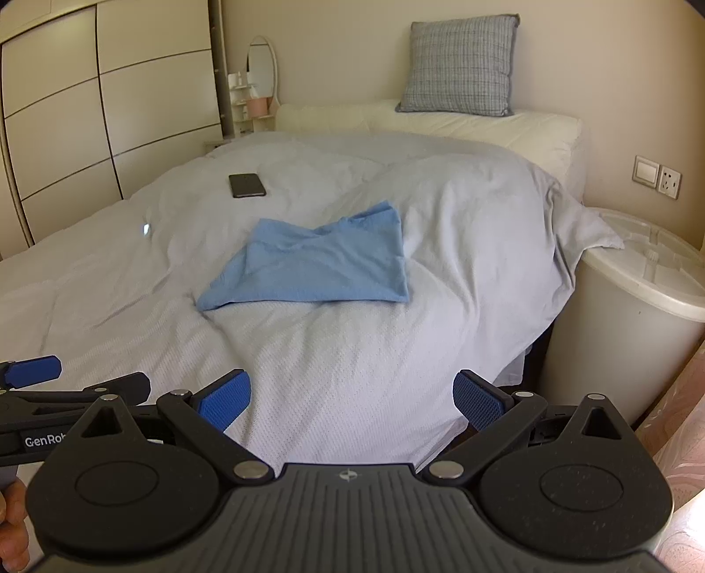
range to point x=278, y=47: 126.9 cm
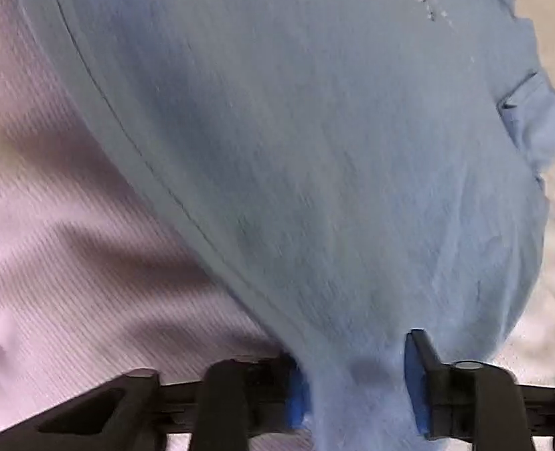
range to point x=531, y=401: 7.8 cm
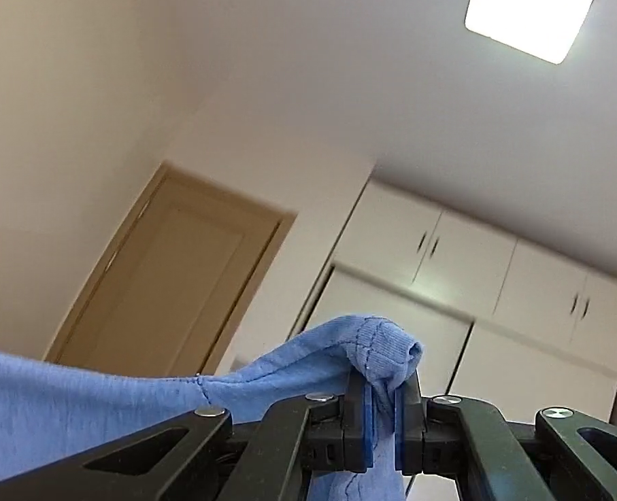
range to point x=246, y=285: 299.9 cm
